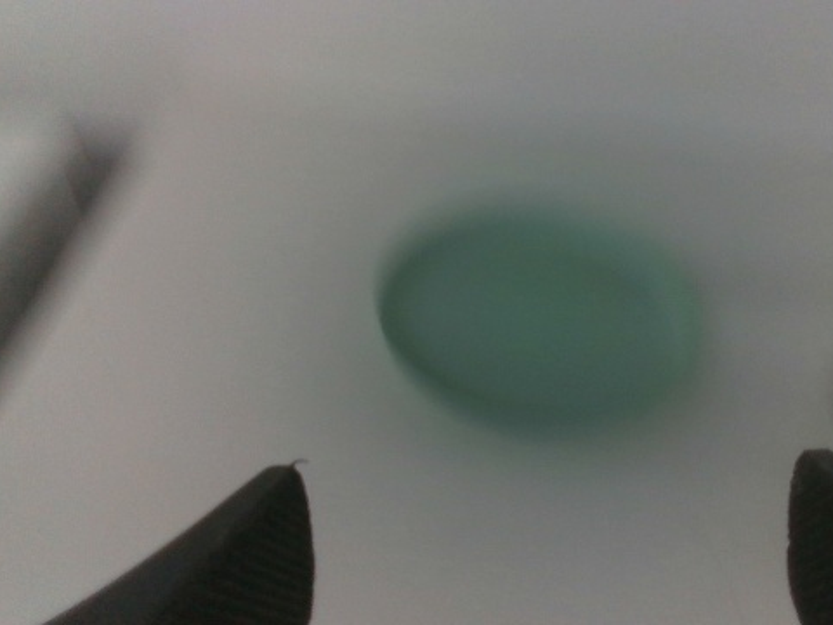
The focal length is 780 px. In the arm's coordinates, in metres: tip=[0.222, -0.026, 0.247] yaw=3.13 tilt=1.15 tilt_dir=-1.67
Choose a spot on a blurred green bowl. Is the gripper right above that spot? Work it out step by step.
Blurred green bowl: at (540, 318)
Where the gripper would land: below the image
Gap right in the image ≈ 0.049 m
Gap up in the image ≈ 0.284 m
Image right, in the arm's axes = (cos(yaw), sin(yaw)) = (cos(3.13), sin(3.13)) = (-1.000, 0.012)
Image up, in the arm's axes = (-sin(yaw), cos(yaw)) = (-0.012, -1.000)
Move = gap right × image right + gap up × image up = 0.049 × (-1.000, 0.012) + 0.284 × (-0.012, -1.000) = (-0.052, -0.283) m
Target = tip + move = (0.222, -0.026) + (-0.052, -0.283) = (0.170, -0.309) m
Distance to move = √((-0.052)² + (-0.283)²) = 0.288 m
Lined up (within 0.02 m)? 0.288 ≥ 0.02, so no
